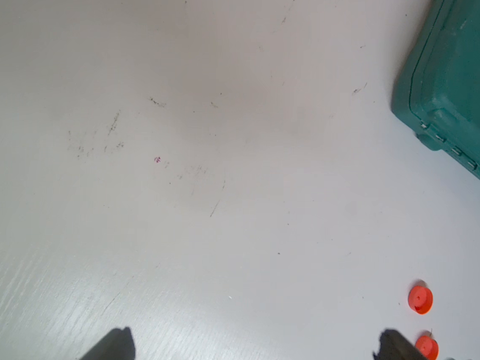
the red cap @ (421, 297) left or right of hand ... Right.
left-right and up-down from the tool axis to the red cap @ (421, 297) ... Right 17.8 centimetres, down 15.1 centimetres.
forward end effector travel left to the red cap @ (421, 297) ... 15.7 centimetres.
